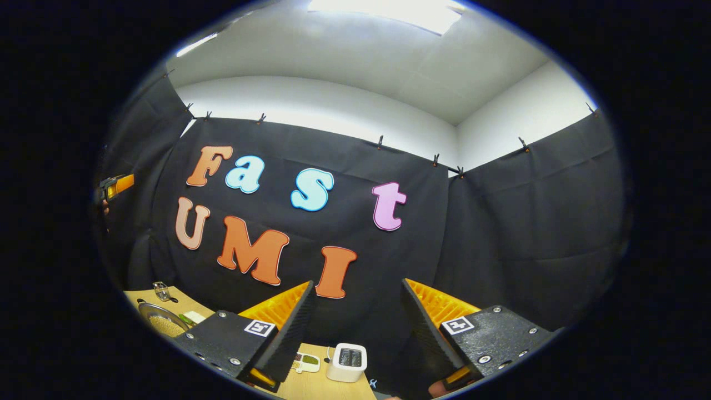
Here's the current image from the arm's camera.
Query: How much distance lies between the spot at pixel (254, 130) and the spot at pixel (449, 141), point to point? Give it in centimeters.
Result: 230.6 cm
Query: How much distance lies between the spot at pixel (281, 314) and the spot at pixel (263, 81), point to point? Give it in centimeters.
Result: 302.1 cm
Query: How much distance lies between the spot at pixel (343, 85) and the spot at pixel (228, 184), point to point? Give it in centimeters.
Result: 224.8 cm
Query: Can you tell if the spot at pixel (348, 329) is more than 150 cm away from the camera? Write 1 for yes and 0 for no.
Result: 0
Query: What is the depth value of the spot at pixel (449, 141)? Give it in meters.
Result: 2.070 m
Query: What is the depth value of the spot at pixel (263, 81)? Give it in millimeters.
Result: 1741 mm
